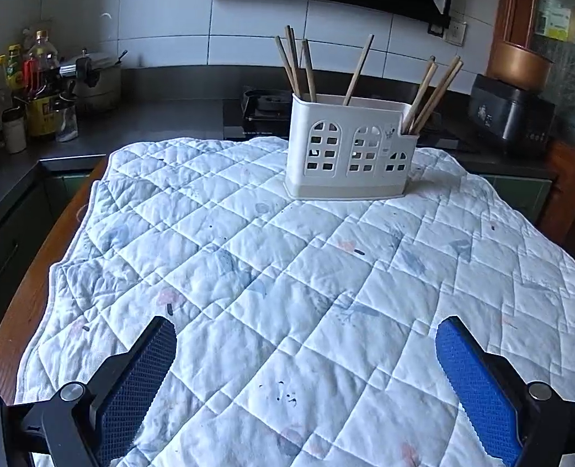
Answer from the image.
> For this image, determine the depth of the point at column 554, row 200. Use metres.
Approximately 0.957 m.
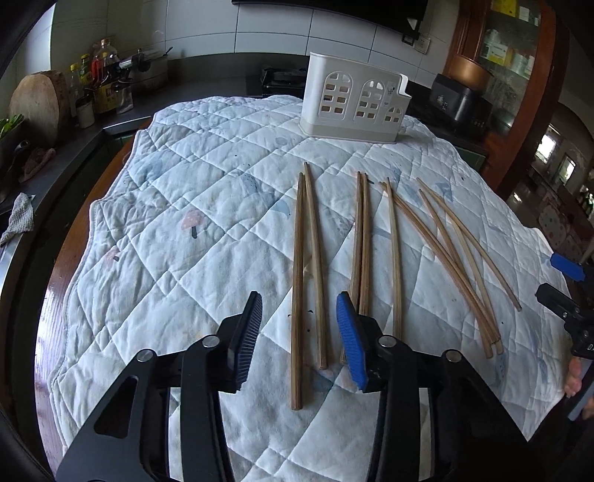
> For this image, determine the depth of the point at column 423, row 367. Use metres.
Approximately 0.064 m.
